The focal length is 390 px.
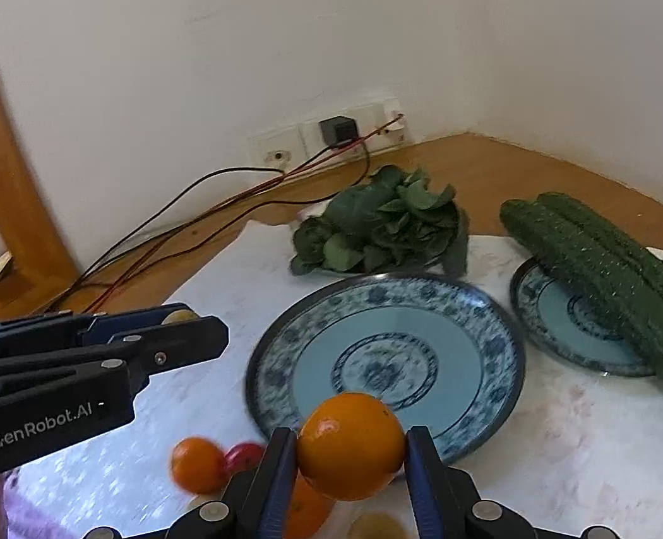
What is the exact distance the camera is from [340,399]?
0.109 m

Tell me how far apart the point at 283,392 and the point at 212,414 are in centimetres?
5.6

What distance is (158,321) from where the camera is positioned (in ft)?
0.567

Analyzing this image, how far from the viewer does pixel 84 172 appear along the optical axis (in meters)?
0.501

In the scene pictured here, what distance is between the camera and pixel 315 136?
0.620m

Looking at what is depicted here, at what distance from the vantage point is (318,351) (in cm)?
26.5

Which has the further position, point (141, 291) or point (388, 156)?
point (388, 156)

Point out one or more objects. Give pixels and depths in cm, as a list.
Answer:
- smaller plate [573, 325]: 23.0 cm

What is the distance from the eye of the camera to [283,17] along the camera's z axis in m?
0.521

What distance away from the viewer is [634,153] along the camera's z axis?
38.7cm

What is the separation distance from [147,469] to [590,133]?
0.642 meters

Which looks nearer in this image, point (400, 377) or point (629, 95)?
point (400, 377)

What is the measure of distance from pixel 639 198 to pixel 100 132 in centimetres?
75.5

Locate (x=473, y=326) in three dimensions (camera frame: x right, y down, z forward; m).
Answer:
(0.096, 0.037, 0.247)

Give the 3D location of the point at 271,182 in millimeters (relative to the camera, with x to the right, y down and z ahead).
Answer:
(-99, -145, 626)

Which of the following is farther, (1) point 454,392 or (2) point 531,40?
(2) point 531,40

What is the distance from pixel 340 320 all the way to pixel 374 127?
0.431 meters

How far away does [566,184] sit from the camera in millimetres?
446
